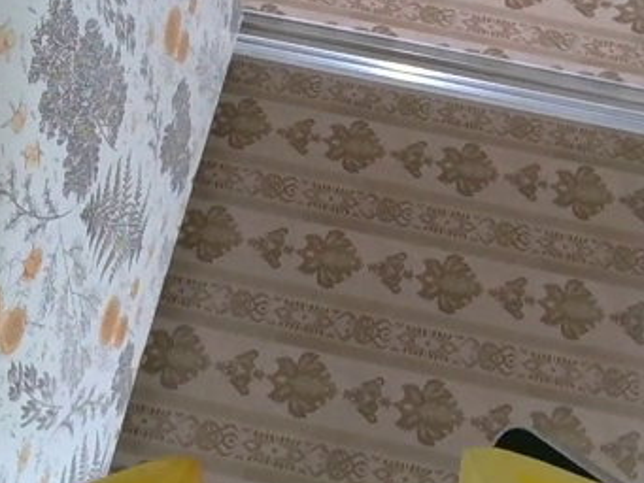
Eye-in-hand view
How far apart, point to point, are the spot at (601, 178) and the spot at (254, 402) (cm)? approx. 47.5 cm
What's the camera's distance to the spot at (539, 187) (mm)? approx. 854 mm
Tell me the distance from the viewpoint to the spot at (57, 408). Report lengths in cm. approx. 51.4 cm
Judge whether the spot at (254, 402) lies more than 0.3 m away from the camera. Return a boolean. true
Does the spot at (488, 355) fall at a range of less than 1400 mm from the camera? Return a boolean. true
